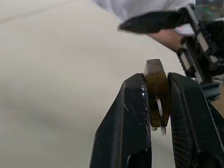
Of the brass padlock at (156, 91) and point (140, 30), the one with the larger depth is point (140, 30).
Seen from the camera, point (204, 58) lies at a depth of 22 cm.
The distance between the lens and point (142, 124) is 7 cm.
Along the camera's viewing axis, point (177, 54) is 25 cm out.
From where the picture was taken, point (131, 93) is about 8 cm away.
The distance of the brass padlock at (156, 91) from point (184, 54) is about 16 cm.
